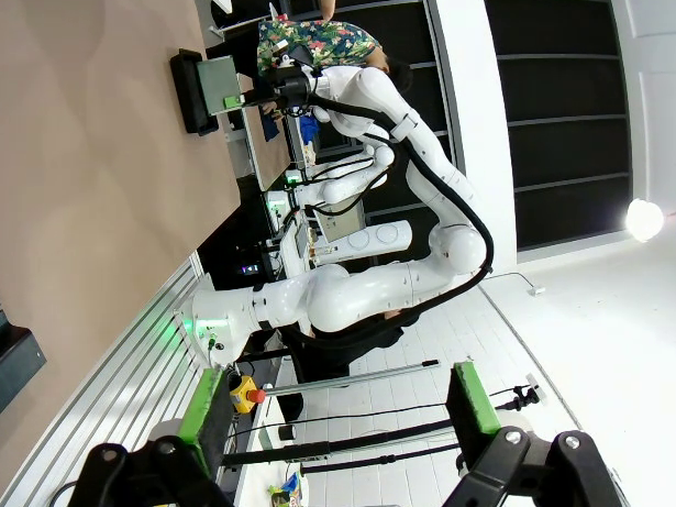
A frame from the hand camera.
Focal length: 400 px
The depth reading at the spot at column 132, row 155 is 0.51 m.
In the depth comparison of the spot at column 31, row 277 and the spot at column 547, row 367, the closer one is the spot at column 31, row 277.
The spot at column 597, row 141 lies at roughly 4.59 m from the camera.
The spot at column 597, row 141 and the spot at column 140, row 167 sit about 5.83 m from each other.
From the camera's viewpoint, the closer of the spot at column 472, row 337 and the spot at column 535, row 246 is the spot at column 472, row 337.
